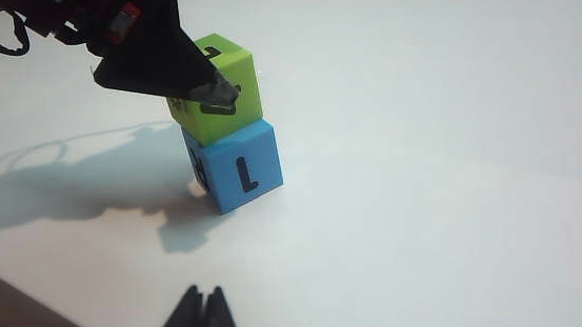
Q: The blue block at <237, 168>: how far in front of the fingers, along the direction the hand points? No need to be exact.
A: About 192 millimeters.
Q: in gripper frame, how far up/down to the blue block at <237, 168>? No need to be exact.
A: Down 112 millimeters.
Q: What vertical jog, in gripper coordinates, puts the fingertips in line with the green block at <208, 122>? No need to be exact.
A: Down 76 millimeters.
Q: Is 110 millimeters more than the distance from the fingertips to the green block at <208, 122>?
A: No.
